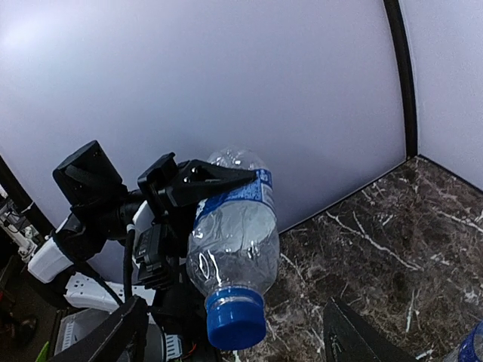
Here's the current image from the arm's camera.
> Distance the end effector must still advance to draw level with the blue cap at (x=235, y=320)? Roughly is fine.
9 mm.
> What distance is the blue-labelled bottle at (x=234, y=248) from the robot's fingertips? Roughly is fine.
57 mm.
> To aim at the blue cap at (x=235, y=320), where should the TCP go, across and up or down? Roughly is fine.
Right 0 mm / down 18 mm.
